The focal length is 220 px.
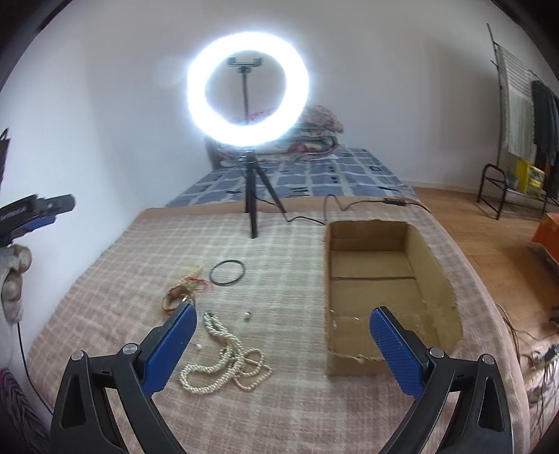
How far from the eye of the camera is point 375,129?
1384 millimetres

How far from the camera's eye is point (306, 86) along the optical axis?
0.343 meters

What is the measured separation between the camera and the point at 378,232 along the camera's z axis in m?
0.376

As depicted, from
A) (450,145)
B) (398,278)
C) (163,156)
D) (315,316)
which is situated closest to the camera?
(315,316)

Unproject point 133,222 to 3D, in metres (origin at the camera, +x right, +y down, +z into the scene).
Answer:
(-0.533, -0.072, 0.646)

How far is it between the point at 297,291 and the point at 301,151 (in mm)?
1000

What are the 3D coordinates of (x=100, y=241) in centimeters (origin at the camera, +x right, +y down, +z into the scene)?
(-56.9, -0.3, 50.1)

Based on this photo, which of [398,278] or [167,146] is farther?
[167,146]

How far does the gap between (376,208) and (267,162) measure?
2.655 feet

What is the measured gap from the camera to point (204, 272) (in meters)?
0.403

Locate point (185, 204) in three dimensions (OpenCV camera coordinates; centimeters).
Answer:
(-37.6, -15.3, 78.0)

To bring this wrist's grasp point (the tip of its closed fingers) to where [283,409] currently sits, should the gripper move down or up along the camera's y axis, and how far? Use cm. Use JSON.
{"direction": "down", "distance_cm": 14.8}

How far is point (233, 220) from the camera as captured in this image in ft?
1.873

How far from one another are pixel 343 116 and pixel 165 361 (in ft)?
5.673

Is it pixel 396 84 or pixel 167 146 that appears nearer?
pixel 167 146

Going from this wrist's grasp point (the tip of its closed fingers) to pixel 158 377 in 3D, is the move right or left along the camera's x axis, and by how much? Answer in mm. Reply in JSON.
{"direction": "left", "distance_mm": 48}

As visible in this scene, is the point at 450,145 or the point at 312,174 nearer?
the point at 312,174

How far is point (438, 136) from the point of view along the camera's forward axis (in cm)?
126.0

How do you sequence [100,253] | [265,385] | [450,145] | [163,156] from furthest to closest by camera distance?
[450,145]
[163,156]
[100,253]
[265,385]

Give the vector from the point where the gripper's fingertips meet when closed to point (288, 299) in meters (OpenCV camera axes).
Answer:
(0.011, 0.051, 0.197)

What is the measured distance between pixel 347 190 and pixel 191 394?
2.365 ft

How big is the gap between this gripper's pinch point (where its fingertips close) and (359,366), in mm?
131

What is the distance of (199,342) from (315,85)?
1.695 metres

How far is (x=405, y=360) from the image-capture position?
66 mm

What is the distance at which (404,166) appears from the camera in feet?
4.881

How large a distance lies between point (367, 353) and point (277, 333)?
0.404 feet

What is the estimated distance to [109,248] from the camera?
51.8 centimetres
